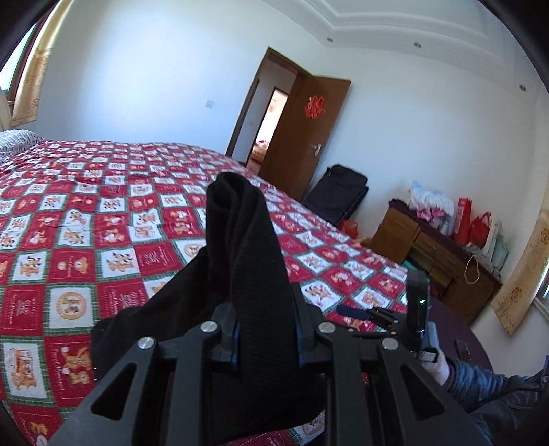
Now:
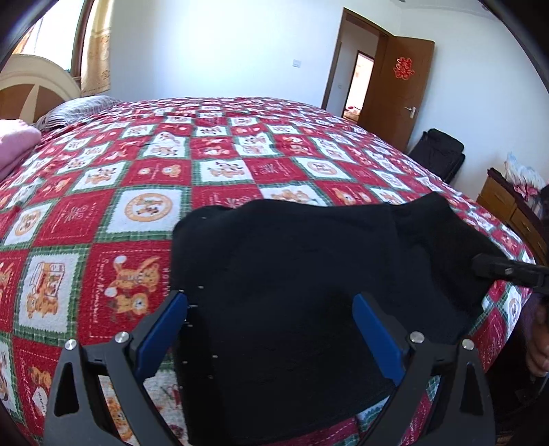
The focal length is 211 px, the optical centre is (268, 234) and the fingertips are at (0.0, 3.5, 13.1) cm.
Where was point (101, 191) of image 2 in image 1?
[34, 286]
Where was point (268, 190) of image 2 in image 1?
[150, 283]
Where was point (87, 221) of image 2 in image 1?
[34, 317]
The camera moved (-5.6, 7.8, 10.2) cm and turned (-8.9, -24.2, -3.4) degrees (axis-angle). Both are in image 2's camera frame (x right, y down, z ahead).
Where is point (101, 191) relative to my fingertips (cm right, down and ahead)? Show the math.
Same point in image 1: (34, 286)
Lens distortion: too large to triangulate
Estimated depth ≈ 19.6 cm
Right of the camera ≈ -20.7 cm
Down from the camera ≈ -5.3 cm
From the fingertips = (right, down, depth) - fingertips = (-20.7, -5.3, 19.6) - (0.0, 3.5, 13.1) = (-20.7, -8.8, 6.5) cm
Would closing now pinch that exact spot? no
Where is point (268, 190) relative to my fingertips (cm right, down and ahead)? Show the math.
Same point in image 1: (150, 283)
Lens distortion: too large to triangulate
Estimated depth ≈ 26.5 cm
Right of the camera = (x - centre x) × depth / focal length = (268 - 268) × 26.5 / 211 = 0.0 cm
Down from the camera = (y - centre y) × depth / focal length = (190 - 234) × 26.5 / 211 = -5.5 cm
From the fingertips = (right, down, depth) - fingertips = (0.0, -5.5, 26.5) - (0.0, 3.5, 13.1) = (0.0, -9.0, 13.4) cm
Would closing now pinch that exact spot? no
